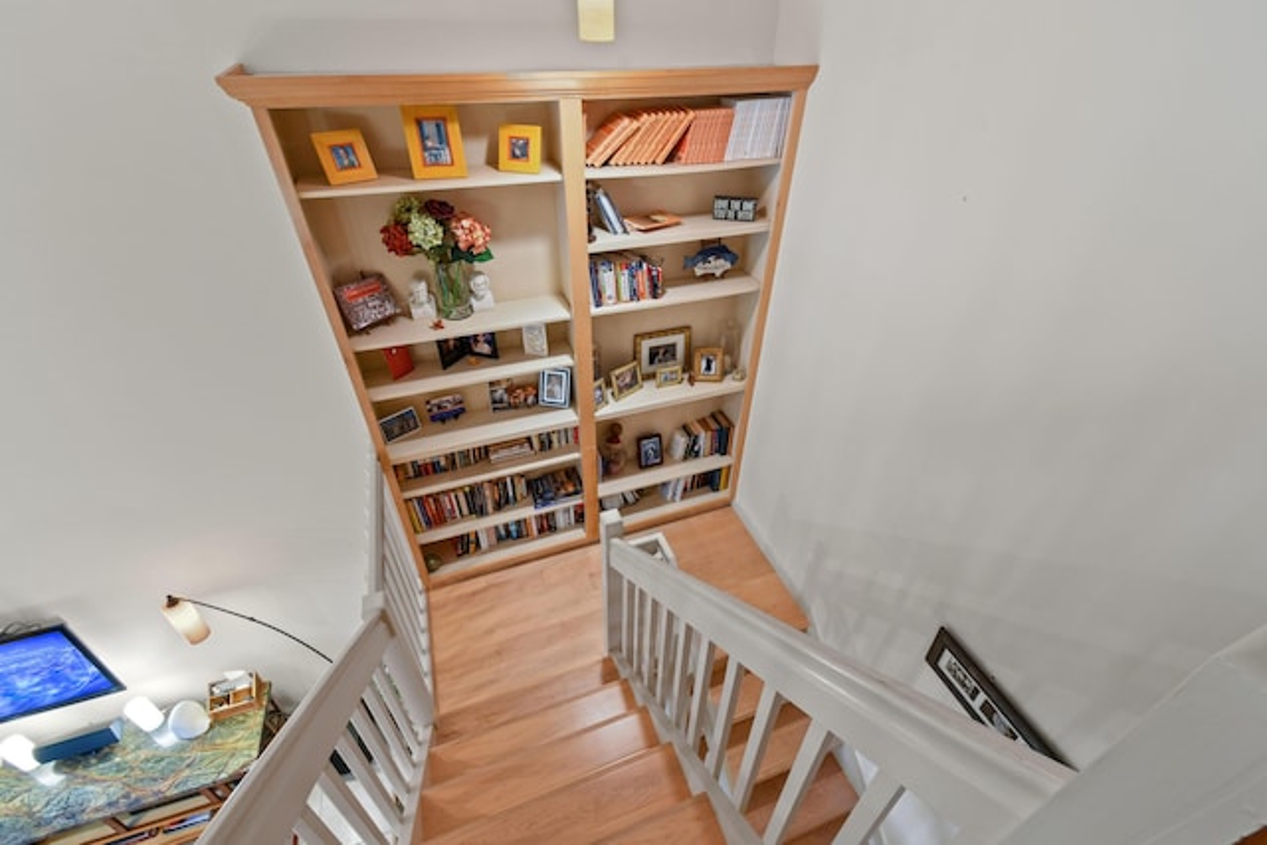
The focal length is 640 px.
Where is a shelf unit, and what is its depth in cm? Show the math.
Position in the image: (533, 285)
Edge pixels: (367, 78), (711, 505)
Span in the image = √((711 − 367)² + (505 − 78)²) = 548 px
True span ≈ 226.8 cm
Distance = focal length × true span ÷ span in the image = 640 × 226.8 ÷ 548 = 264.9 cm
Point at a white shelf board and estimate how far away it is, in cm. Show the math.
Position in the image: (424, 185)
Edge pixels: (295, 190), (561, 175)
Span in the image = √((561 − 295)² + (190 − 175)²) = 266 px
True span ≈ 91.1 cm
Distance = focal length × true span ÷ span in the image = 640 × 91.1 ÷ 266 = 219.2 cm
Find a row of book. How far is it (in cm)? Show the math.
Position in the image: (691, 133)
Edge pixels: (586, 145), (786, 121)
Span in the image = √((786 − 586)² + (145 − 121)²) = 201 px
True span ≈ 75.4 cm
Distance = focal length × true span ÷ span in the image = 640 × 75.4 ÷ 201 = 240.1 cm
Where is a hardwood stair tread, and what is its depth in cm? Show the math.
Position in the image: (529, 731)
Edge pixels: (428, 768), (632, 691)
Span in the image = √((632 − 428)² + (768 − 691)²) = 218 px
True span ≈ 81.7 cm
Distance = focal length × true span ÷ span in the image = 640 × 81.7 ÷ 218 = 239.9 cm
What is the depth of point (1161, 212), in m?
1.402
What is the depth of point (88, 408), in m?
2.324
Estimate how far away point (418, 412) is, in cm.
290.9
